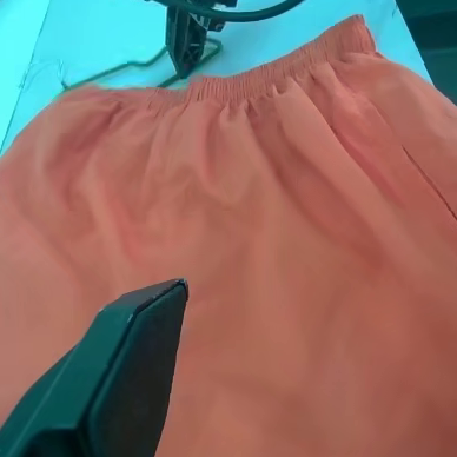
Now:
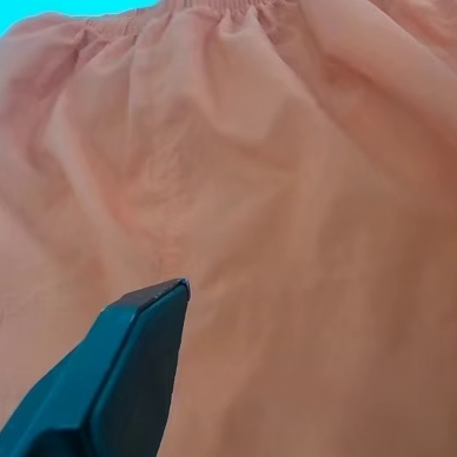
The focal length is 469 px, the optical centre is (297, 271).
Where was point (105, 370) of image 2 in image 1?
on the gripper
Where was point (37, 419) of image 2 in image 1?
on the gripper
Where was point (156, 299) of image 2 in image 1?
on the gripper
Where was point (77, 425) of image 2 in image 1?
on the gripper
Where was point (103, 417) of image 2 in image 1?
on the gripper
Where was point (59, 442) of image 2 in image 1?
on the gripper
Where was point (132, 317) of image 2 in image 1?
on the gripper
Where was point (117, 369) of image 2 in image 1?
on the gripper
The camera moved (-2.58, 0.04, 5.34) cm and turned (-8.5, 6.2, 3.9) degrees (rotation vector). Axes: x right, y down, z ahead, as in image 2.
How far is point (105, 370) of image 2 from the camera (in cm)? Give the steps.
In image 1: it moves with the camera, so can't triangulate
Depth ≈ 6.5 cm
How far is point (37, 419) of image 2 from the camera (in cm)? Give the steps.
In image 1: it moves with the camera, so can't triangulate
Depth ≈ 5.9 cm
